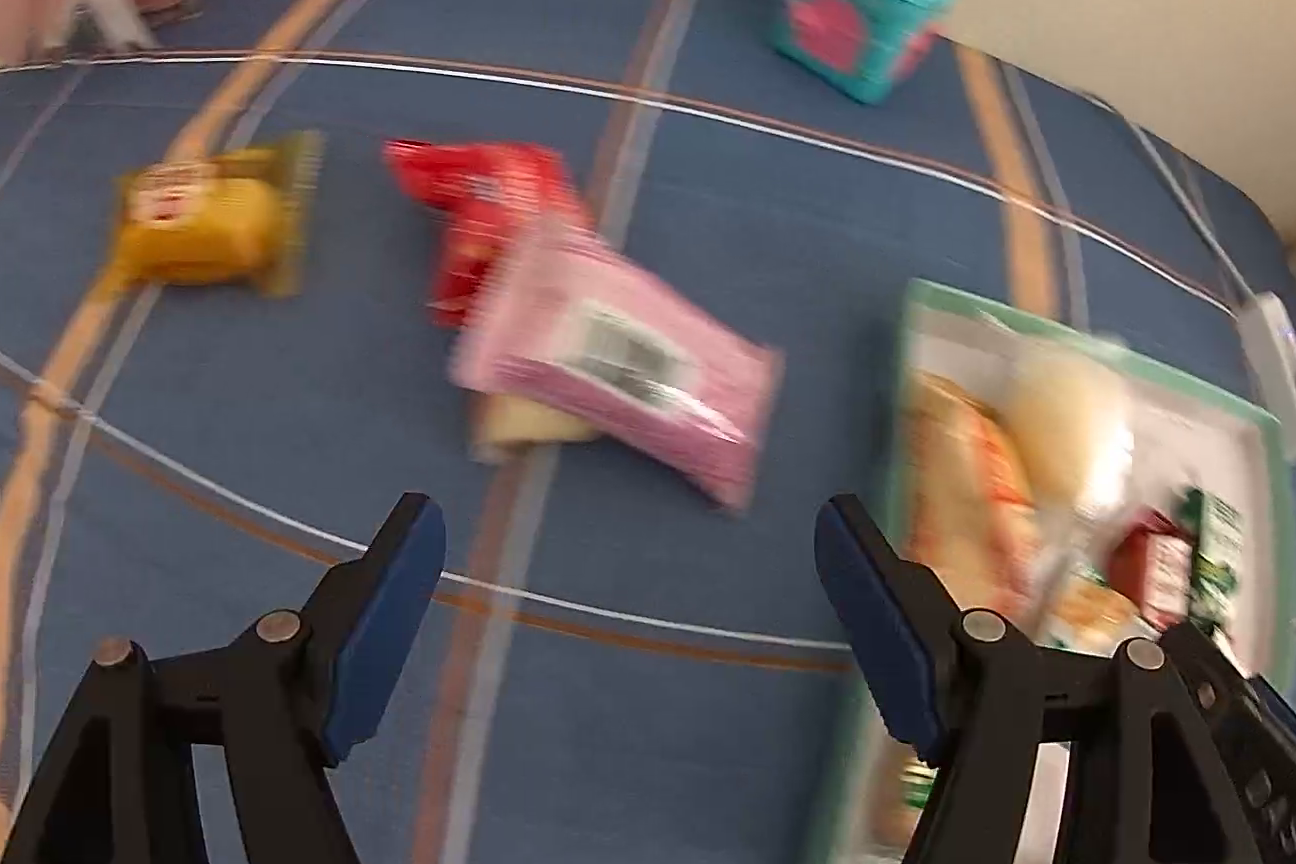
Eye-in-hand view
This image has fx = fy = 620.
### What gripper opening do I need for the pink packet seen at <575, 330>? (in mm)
45 millimetres

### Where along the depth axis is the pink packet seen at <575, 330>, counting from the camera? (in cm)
15.5 centimetres

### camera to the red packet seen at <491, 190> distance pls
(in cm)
19.7 centimetres

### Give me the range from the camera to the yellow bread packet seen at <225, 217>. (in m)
0.193 metres

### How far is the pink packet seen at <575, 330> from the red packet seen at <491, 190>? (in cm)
7.1 centimetres

